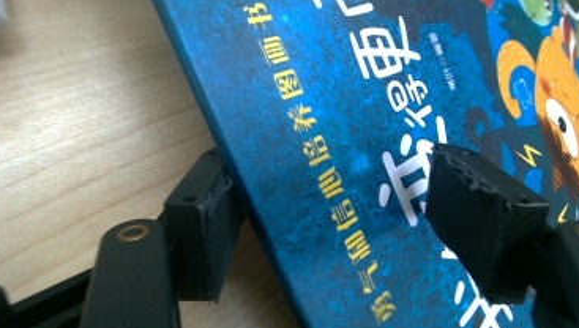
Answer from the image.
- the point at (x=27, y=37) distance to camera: 10 cm
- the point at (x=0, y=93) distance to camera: 10 cm
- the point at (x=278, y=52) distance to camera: 9 cm
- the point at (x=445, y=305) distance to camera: 10 cm
